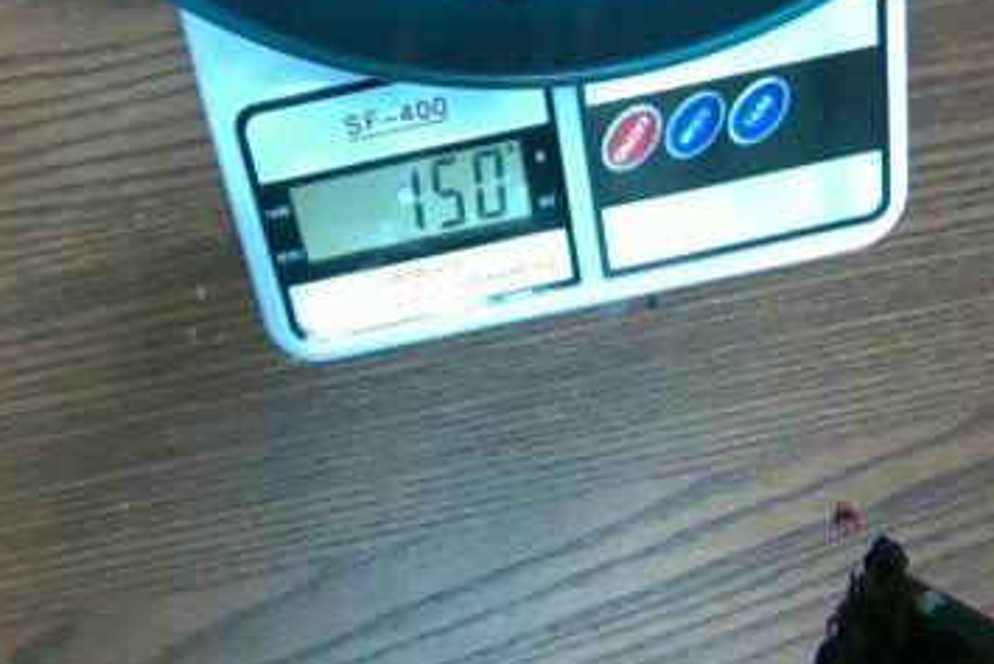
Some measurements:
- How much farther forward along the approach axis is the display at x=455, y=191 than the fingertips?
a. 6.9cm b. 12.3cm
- b.
